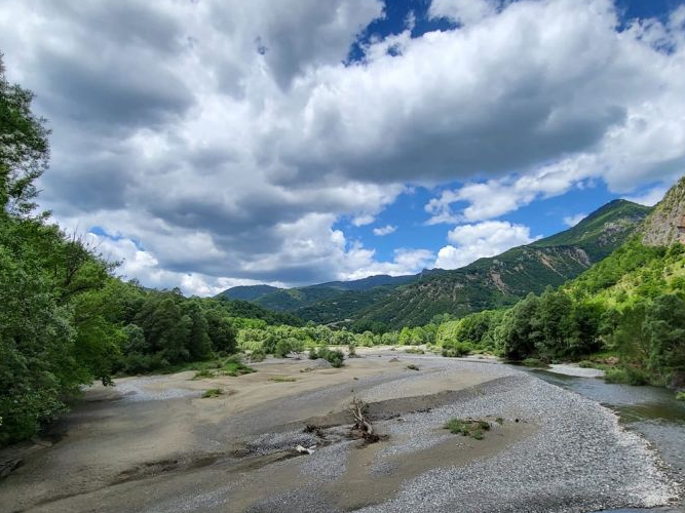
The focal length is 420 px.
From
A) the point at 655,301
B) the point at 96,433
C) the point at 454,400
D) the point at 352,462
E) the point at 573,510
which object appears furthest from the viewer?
the point at 655,301

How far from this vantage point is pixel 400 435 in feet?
87.3

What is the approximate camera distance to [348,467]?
21.1 meters

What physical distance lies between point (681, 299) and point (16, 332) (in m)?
69.7

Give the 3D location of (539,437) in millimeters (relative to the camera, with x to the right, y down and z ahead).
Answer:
(11696, 10755, 24597)

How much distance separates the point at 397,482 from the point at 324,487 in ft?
10.9

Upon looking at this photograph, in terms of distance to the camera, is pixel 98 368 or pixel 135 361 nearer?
pixel 98 368

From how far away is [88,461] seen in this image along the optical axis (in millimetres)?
23931

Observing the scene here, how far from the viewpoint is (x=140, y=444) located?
27103 millimetres

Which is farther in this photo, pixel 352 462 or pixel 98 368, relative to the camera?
pixel 98 368

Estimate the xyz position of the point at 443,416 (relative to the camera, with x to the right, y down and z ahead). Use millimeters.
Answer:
(7577, 12014, 31330)

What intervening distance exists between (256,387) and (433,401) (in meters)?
21.4

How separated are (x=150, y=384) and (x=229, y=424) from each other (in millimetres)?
33055

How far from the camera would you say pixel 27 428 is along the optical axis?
83.4 feet

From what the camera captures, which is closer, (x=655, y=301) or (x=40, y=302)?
(x=40, y=302)

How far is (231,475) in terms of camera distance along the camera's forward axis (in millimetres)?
21172

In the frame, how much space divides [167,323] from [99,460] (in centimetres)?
5610

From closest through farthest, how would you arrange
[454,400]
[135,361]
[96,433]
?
[96,433] → [454,400] → [135,361]

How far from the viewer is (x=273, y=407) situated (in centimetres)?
3572

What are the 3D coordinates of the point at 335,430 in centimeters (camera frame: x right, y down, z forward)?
(-48, 1214, 2915)

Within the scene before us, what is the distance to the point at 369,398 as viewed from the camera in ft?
123

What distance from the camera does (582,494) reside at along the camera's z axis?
654 inches

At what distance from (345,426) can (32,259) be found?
21747 millimetres
